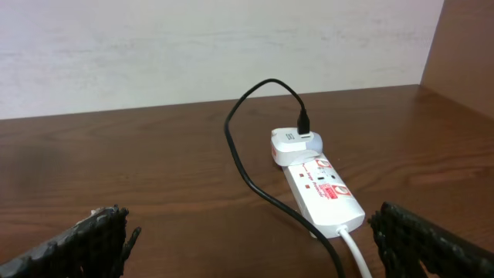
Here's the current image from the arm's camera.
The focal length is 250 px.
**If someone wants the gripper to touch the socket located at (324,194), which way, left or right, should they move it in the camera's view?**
right

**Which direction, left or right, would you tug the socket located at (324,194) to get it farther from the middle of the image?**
right

